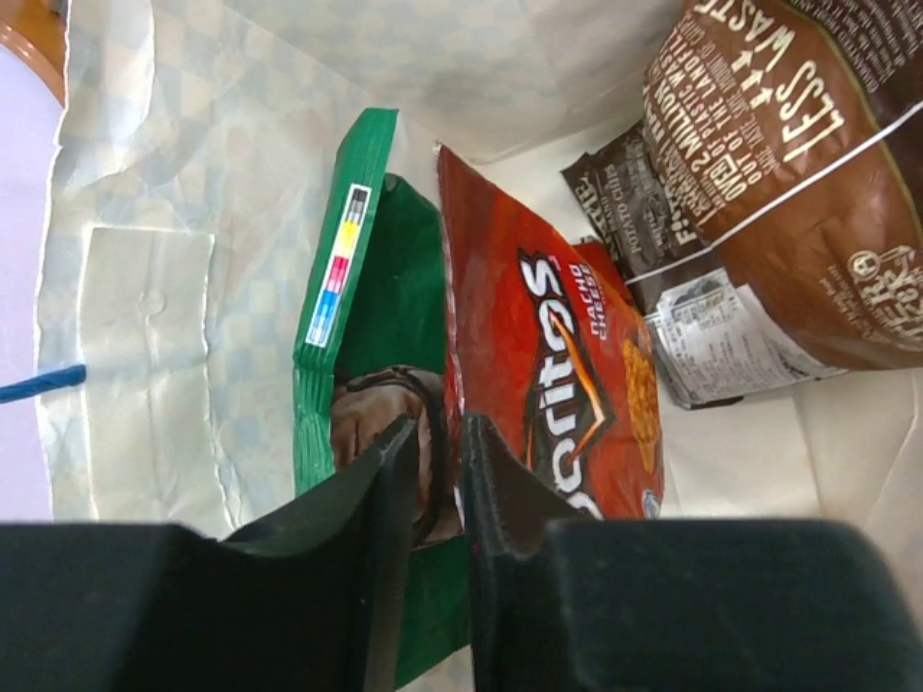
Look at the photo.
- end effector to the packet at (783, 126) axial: 3.7 inches.
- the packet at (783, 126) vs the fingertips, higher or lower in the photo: Higher.
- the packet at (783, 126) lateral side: Right.
